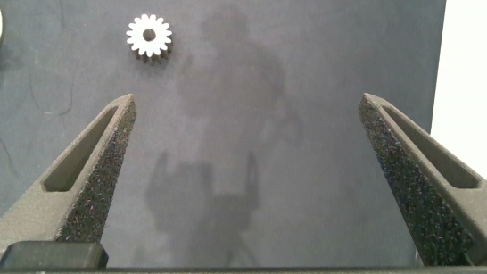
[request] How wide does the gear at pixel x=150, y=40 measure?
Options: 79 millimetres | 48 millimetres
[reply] 48 millimetres
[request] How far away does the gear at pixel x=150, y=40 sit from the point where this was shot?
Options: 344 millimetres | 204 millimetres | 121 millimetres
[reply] 344 millimetres
